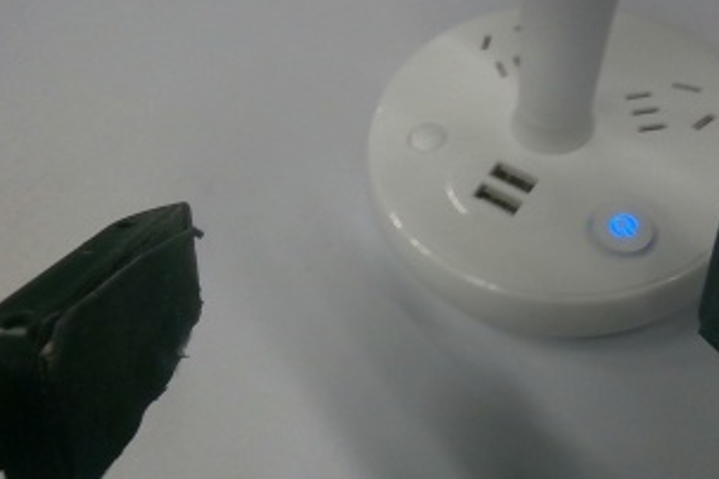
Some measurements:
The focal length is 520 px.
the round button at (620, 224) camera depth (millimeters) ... 136
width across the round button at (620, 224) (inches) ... 0.6
